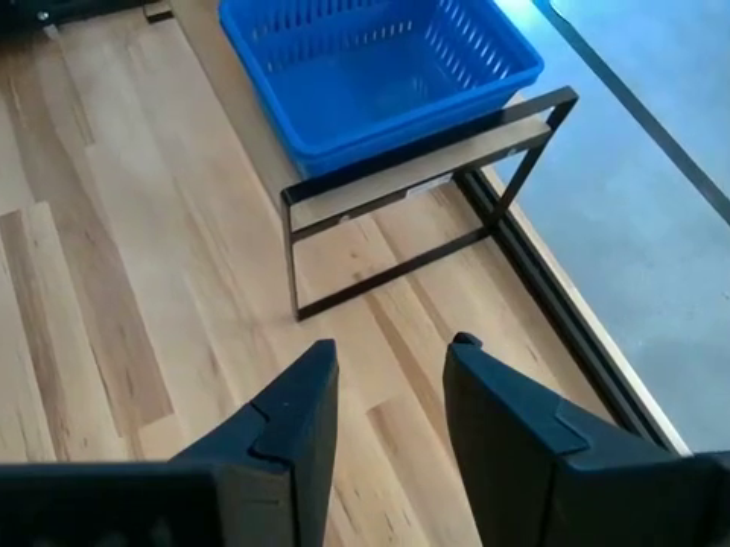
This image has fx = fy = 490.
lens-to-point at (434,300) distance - 45 cm.
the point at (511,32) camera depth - 29 cm.
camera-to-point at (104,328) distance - 40 cm.
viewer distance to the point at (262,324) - 42 cm.
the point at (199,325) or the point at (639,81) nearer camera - The point at (199,325).
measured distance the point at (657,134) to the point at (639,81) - 25 cm.
